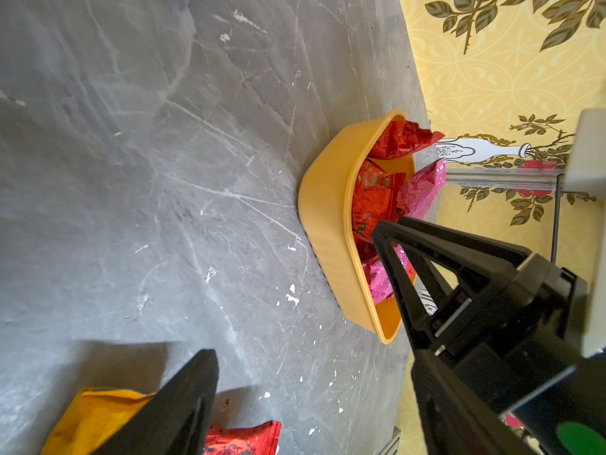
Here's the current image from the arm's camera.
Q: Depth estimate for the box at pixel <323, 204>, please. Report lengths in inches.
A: 8.4 in
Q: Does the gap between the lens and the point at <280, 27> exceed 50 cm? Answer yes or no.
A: No
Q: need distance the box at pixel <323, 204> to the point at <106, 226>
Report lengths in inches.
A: 5.6 in
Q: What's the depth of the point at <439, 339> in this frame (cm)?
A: 12.7 cm
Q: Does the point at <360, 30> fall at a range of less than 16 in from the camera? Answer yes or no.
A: Yes
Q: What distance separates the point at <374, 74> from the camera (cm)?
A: 33.8 cm
